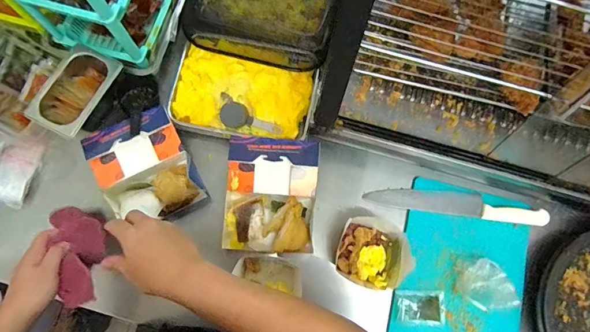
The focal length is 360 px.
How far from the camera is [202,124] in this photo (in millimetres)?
761

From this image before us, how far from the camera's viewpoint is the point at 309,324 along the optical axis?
422 mm

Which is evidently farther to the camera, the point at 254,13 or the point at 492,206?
the point at 254,13

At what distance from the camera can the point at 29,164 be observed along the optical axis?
2.471 feet

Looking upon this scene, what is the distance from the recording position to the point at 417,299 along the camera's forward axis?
70.4 cm

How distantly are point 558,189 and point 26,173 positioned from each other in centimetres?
101.5

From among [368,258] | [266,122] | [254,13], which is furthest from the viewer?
[254,13]

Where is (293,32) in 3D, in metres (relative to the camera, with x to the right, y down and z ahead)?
(-0.003, -0.312, 0.850)

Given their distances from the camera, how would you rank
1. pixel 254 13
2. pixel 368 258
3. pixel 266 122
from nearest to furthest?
pixel 368 258 < pixel 266 122 < pixel 254 13

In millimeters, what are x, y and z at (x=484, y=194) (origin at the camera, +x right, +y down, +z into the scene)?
(396, 59, 761)

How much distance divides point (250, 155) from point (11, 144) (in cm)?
49.5

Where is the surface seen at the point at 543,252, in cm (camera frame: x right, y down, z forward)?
(50.0, 17.4, 73.1)

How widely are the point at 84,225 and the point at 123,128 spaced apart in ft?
0.679

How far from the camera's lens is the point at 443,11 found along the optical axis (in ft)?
2.118

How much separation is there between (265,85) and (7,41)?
54.8cm

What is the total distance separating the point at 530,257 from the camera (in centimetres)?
74.2

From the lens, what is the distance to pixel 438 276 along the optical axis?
2.375 ft

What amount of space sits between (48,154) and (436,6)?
82.1 centimetres

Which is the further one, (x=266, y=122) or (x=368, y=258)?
(x=266, y=122)

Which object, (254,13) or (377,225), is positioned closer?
(377,225)

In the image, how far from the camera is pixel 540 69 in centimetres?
61.4

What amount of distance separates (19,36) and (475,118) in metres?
0.939

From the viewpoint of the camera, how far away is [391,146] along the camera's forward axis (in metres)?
0.703
